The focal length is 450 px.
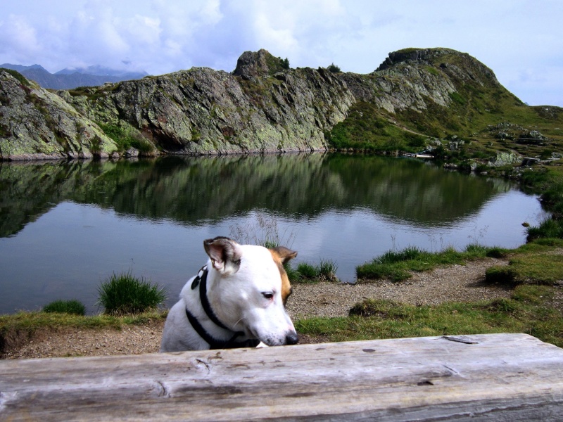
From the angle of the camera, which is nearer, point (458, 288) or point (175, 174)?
point (458, 288)

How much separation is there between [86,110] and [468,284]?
62253 millimetres

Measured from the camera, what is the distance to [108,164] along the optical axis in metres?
48.6

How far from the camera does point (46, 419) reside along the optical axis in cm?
151

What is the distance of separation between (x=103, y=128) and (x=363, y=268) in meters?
55.6

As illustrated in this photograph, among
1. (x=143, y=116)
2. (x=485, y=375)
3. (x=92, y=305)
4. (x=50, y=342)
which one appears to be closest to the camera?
(x=485, y=375)

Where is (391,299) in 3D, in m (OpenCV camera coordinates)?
(2.90, 2.32, 11.81)

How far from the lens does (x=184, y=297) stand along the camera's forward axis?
3150 mm

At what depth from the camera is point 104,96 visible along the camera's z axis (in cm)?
6762

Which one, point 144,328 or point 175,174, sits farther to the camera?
point 175,174

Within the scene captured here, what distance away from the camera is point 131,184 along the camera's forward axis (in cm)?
3469

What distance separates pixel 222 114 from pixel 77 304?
69.8 m

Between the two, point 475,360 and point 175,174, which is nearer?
point 475,360

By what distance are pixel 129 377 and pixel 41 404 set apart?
1.00 ft

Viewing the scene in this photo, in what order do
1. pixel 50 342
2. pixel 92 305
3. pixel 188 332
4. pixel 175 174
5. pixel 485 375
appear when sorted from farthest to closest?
pixel 175 174
pixel 92 305
pixel 50 342
pixel 188 332
pixel 485 375

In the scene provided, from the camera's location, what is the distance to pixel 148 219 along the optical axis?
23516mm

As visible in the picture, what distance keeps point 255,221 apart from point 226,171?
2496cm

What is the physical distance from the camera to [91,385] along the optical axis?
1672 mm

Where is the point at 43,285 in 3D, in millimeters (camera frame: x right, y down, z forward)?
(-6942, 2164, 13094)

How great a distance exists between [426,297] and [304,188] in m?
27.2

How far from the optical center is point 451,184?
1845 inches

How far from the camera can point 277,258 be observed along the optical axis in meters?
3.24

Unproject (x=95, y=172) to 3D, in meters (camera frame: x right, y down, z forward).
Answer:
(-16.70, -3.44, 40.31)
